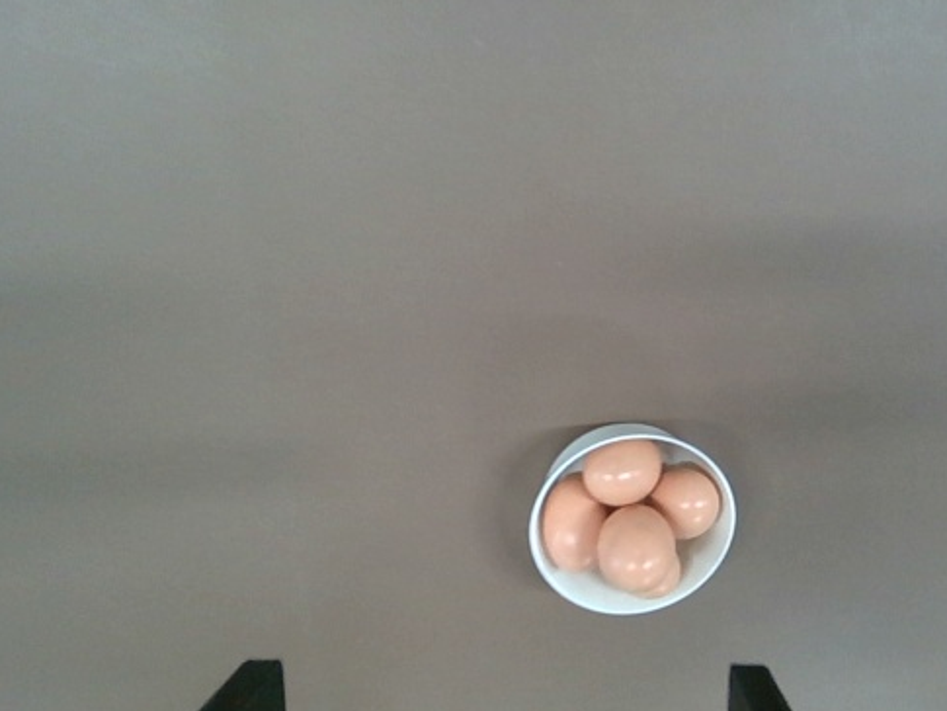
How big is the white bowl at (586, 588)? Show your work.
True size ≈ 11.4 cm
Edge pixels: (546, 480), (717, 566)
Apparent size = √((717 - 546)² + (566 - 480)²) = 191 px
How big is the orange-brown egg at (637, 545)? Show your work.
True size ≈ 4.8 cm
Edge pixels: (637, 504), (637, 592)
Apparent size = 592 - 504 = 88 px
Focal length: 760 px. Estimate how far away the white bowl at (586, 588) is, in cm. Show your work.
Distance = focal length · true size / apparent size = 760 · 11.4 / 191 = 45.4 cm
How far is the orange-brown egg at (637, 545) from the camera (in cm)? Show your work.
Distance = focal length · true size / apparent size = 760 · 4.8 / 88 = 41.5 cm
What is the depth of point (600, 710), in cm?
53.9
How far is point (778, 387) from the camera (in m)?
0.460
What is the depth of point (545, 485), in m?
0.426
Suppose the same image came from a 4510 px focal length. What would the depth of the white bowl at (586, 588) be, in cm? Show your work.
Distance = focal length · true size / apparent size = 4510 · 11.4 / 191 = 269.2 cm
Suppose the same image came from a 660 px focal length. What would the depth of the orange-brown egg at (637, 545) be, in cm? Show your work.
Distance = focal length · true size / apparent size = 660 · 4.8 / 88 = 36.0 cm
